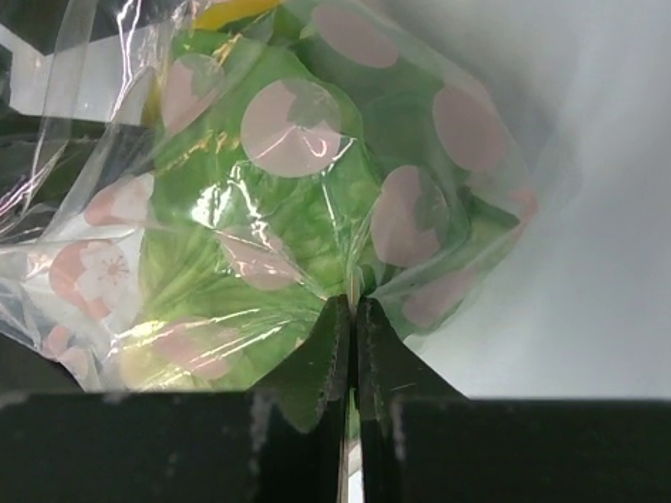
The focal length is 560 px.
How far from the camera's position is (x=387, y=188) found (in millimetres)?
154

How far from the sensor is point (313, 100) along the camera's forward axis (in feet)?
0.536

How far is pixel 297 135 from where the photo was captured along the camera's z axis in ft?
0.528

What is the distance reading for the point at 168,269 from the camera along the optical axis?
0.184 m

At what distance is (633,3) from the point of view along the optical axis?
180 millimetres

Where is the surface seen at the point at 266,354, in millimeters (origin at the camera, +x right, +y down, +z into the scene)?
(-19, 30, 168)

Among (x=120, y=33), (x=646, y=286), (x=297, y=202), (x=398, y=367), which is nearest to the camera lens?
(x=398, y=367)

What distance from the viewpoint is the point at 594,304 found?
20.6 centimetres

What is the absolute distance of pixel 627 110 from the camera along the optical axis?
18.7 centimetres

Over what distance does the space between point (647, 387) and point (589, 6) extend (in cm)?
13.9

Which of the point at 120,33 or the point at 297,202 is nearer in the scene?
the point at 297,202

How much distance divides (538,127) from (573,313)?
72 mm

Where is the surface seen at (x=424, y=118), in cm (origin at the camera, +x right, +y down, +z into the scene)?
(2.8, -4.0, 16.6)

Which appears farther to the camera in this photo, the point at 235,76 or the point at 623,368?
the point at 623,368

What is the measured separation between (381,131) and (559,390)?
0.435 feet

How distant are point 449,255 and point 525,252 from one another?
0.068 m

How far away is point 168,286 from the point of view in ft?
0.604

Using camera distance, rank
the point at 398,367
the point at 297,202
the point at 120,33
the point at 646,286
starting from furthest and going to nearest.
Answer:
the point at 120,33 → the point at 646,286 → the point at 297,202 → the point at 398,367

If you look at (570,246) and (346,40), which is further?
(570,246)

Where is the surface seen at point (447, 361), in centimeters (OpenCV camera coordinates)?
(5.1, 4.8, 24.7)

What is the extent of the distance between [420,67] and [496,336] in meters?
0.116

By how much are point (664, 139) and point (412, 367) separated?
13.9cm

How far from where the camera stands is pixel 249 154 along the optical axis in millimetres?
167
